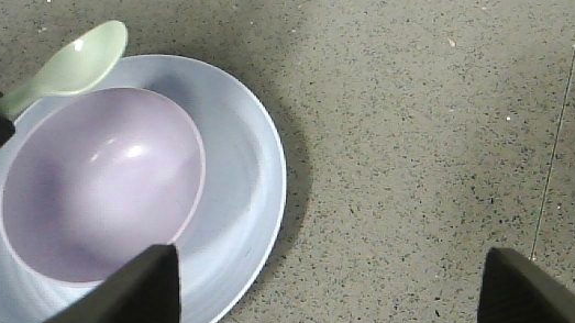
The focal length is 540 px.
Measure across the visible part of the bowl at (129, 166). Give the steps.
Real size ≈ 13.2 cm
Edge pixels: (4, 234), (197, 130)
Apparent size = sqrt((197 - 4)^2 + (234 - 130)^2) = 219 px
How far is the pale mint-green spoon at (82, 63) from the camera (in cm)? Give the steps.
Real size ≈ 7.4 cm
Edge pixels: (6, 118), (126, 32)
Apparent size = sqrt((126 - 6)^2 + (118 - 32)^2) = 148 px
Depth = focal length * real size / apparent size = 540 * 7.4 / 148 = 27.0 cm
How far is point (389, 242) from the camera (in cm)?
36.9
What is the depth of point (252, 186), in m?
0.39
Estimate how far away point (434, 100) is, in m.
0.41
